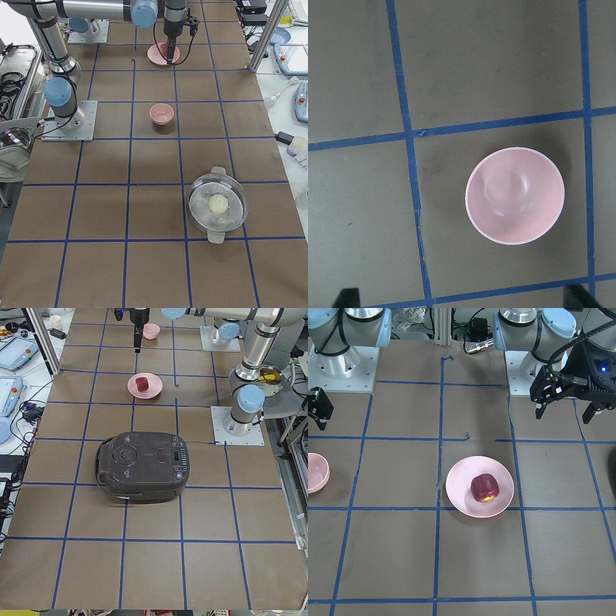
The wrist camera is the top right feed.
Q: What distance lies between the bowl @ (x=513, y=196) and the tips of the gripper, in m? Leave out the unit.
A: 0.305
